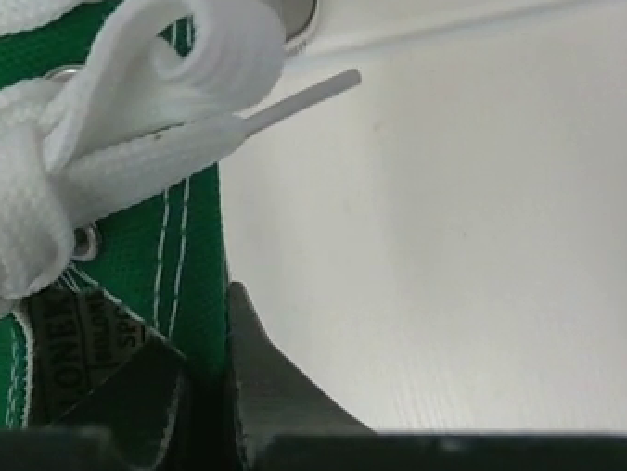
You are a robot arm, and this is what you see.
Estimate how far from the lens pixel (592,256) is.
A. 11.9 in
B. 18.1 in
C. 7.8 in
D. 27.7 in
B.
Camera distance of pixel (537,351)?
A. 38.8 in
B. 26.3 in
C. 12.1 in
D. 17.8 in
D.
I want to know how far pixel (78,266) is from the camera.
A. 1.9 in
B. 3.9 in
B.
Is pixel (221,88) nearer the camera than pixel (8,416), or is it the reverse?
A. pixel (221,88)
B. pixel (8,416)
A.
